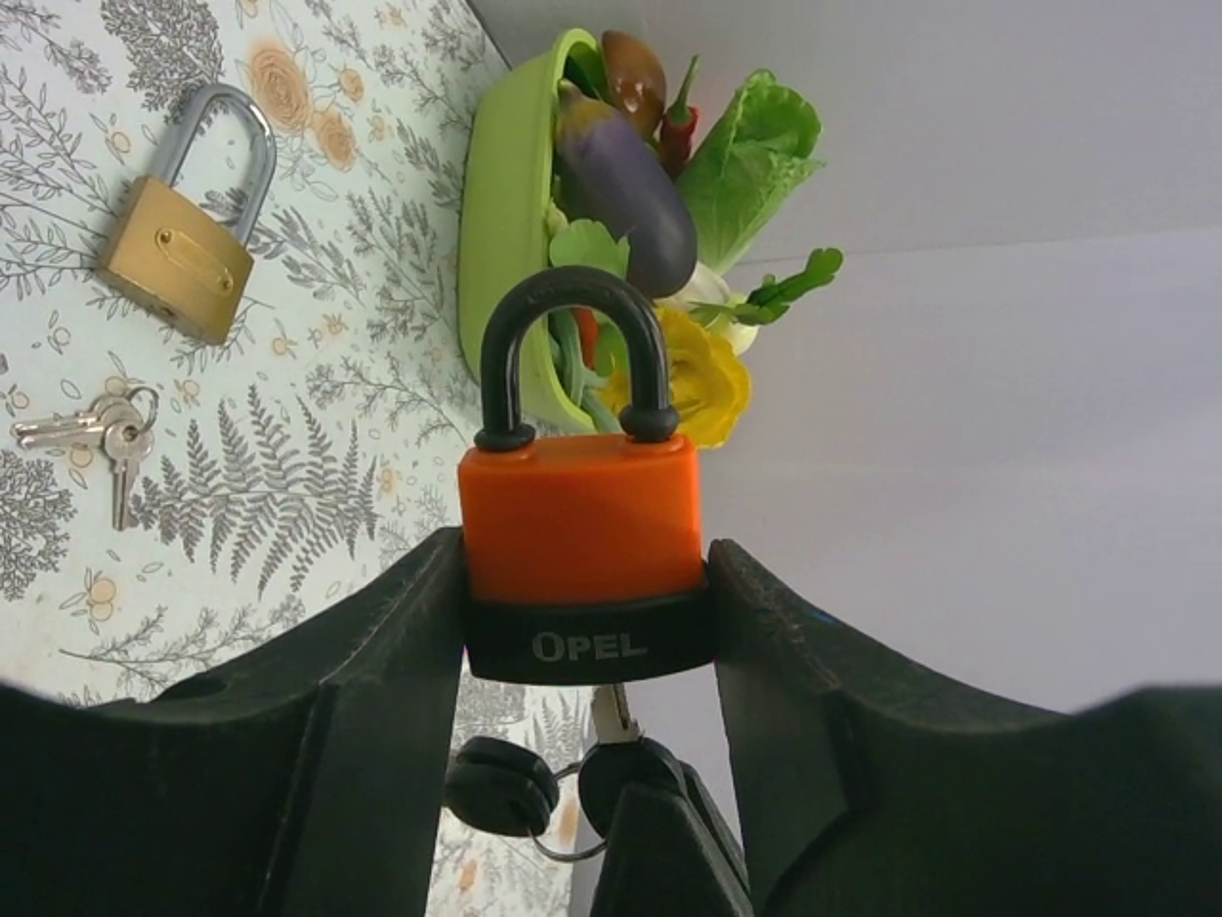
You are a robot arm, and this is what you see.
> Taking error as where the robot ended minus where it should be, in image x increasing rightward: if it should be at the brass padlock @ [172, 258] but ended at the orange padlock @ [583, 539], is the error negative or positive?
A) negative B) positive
B) positive
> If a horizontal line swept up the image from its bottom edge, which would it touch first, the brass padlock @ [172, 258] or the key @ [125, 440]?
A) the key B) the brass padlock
A) the key
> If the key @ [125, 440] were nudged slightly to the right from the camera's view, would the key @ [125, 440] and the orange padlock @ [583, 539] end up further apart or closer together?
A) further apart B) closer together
B) closer together
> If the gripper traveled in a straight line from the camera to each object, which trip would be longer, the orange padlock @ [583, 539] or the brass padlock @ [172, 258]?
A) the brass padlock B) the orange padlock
A) the brass padlock
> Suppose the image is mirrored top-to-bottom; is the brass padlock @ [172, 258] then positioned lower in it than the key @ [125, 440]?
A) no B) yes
B) yes
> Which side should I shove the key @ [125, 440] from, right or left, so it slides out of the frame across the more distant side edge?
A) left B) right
A) left
